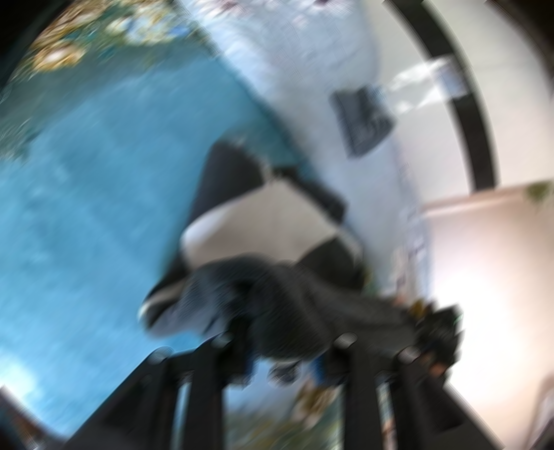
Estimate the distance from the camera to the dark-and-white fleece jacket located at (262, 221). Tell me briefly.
Estimated at 254mm.
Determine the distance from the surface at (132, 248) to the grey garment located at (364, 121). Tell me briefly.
Somewhere around 569mm.
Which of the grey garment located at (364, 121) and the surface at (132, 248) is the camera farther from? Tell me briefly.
The grey garment located at (364, 121) is the farther one.
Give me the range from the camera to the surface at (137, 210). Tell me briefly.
That's 217mm.
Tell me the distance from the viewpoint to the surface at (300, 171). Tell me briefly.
Close to 420mm.
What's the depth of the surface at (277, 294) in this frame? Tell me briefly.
Approximately 86mm.
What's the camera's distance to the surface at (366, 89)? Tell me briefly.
440mm, roughly.
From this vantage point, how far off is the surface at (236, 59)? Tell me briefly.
293mm, roughly.
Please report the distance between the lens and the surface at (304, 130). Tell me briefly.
It's about 398mm away.
